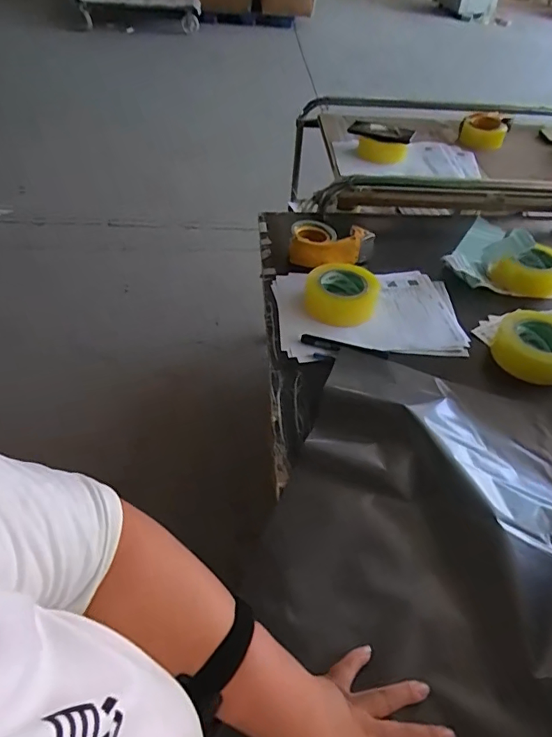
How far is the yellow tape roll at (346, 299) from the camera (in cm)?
86.2
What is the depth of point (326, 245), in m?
0.95
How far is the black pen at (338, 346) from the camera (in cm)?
78.4
